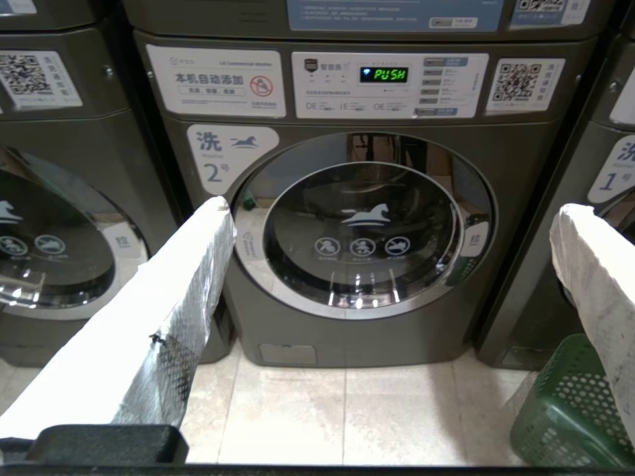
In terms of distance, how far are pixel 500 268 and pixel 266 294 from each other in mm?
573

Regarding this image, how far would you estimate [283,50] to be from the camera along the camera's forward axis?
1.975 feet

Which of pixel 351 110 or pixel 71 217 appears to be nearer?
pixel 351 110

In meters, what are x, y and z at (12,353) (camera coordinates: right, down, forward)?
(-0.848, 0.323, 1.290)

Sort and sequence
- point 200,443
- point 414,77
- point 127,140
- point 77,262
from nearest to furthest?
1. point 414,77
2. point 127,140
3. point 77,262
4. point 200,443

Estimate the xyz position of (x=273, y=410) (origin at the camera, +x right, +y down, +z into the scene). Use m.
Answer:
(-0.119, 0.480, 1.227)

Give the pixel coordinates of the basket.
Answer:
[567,410]

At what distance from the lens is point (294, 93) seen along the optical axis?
64.9 cm

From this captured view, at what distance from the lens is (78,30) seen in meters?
0.627

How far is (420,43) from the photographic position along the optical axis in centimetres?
58.5

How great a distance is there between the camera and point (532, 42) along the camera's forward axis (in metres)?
0.585

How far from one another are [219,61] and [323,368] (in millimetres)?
931

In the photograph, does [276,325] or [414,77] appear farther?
[276,325]

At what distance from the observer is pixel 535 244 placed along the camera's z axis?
2.935 feet

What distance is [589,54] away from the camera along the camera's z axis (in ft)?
2.012

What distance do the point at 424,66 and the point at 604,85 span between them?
292 millimetres

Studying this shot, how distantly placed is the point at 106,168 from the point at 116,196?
0.210ft

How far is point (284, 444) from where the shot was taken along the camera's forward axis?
1.162m
